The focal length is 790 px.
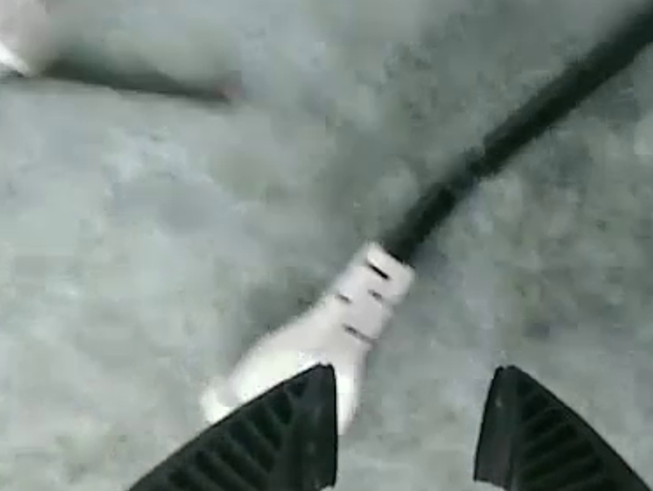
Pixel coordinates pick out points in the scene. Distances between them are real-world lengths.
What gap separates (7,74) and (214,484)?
0.098 metres

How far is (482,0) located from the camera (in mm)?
127

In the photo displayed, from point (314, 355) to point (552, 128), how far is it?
0.187 feet

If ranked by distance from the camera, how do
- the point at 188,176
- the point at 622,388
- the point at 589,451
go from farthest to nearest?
the point at 188,176 > the point at 622,388 > the point at 589,451

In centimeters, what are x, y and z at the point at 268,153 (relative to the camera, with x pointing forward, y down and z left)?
(14.3, -1.6, 1.0)

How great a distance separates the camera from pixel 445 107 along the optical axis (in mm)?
131

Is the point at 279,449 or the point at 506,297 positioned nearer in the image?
the point at 279,449

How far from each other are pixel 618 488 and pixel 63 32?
0.408ft

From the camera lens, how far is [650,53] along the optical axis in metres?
0.120

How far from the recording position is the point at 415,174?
0.135 meters

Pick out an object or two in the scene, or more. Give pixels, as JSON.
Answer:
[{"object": "white two-prong plug", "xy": [303, 355]}]

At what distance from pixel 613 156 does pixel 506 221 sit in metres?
0.020

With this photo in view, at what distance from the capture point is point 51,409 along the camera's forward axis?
16.6cm

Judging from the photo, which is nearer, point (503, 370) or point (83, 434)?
point (503, 370)

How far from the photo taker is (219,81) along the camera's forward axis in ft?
0.474

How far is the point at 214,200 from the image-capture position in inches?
5.82

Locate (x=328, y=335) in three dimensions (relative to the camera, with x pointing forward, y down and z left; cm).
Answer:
(14.1, 1.6, 0.0)

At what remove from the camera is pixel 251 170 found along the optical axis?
145 millimetres
